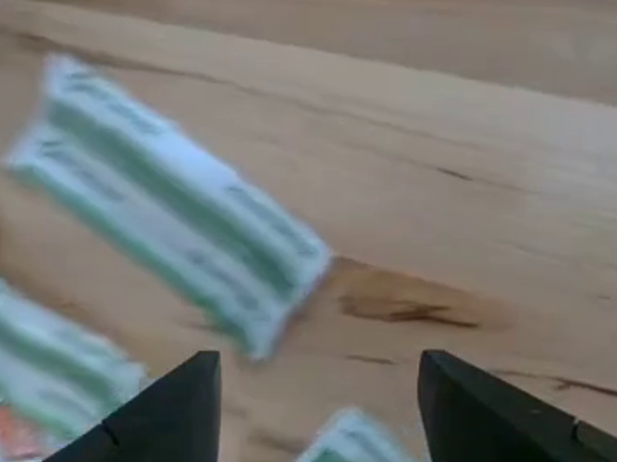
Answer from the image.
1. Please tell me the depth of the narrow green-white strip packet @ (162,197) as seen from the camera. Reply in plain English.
It's roughly 14.3 centimetres from the lens.
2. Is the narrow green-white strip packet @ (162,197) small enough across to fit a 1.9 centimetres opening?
No
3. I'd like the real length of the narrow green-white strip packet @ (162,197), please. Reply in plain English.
Around 8.7 centimetres long.
